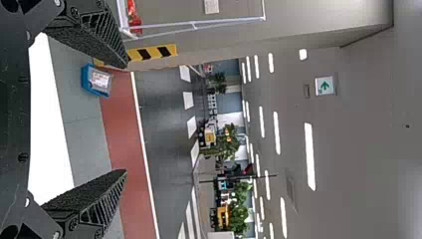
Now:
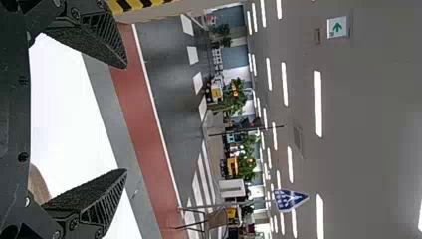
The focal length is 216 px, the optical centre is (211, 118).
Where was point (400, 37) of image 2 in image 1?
[382, 100]
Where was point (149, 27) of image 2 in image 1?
[148, 74]
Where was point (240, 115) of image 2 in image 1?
[232, 160]
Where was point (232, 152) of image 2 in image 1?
[223, 200]
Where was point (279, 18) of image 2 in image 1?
[271, 72]
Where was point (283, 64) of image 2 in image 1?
[275, 113]
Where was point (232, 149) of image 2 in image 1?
[223, 196]
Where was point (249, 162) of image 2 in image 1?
[240, 212]
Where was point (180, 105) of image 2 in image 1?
[172, 149]
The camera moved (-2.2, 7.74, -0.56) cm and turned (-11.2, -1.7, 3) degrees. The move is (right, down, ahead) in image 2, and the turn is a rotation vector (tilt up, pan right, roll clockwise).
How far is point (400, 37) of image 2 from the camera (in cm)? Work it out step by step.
Same point in image 1: (382, 100)
Lens distortion: small
Corrected for the turn = (382, 100) rotated by (11.2, 1.7, -3) degrees = (398, 45)
Parallax in y = 45 - 37 = 8 px, too small to triangulate
Estimated depth ~ 193.5 cm
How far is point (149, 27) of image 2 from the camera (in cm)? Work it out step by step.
Same point in image 1: (148, 74)
Lens distortion: small
Corrected for the turn = (148, 74) rotated by (11.2, 1.7, -3) degrees = (148, 32)
Parallax in y = 32 - 27 = 5 px, too small to triangulate
Estimated depth ~ 342.0 cm
